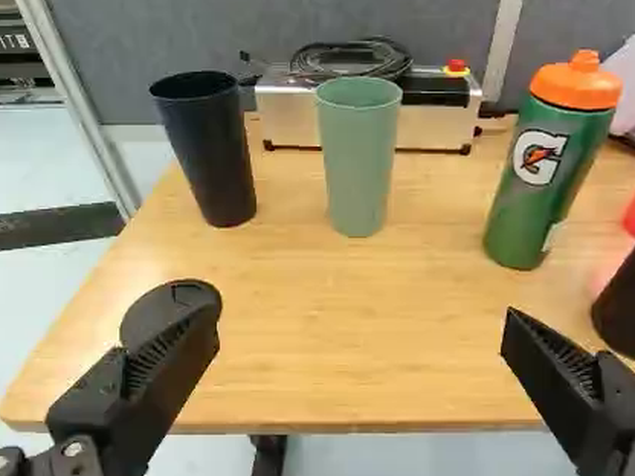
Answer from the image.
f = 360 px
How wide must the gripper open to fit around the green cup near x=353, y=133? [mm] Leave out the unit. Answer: 73
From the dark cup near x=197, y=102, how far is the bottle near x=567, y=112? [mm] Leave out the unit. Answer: 332
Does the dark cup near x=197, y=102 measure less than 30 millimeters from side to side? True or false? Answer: False.
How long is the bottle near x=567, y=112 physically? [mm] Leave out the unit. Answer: 216
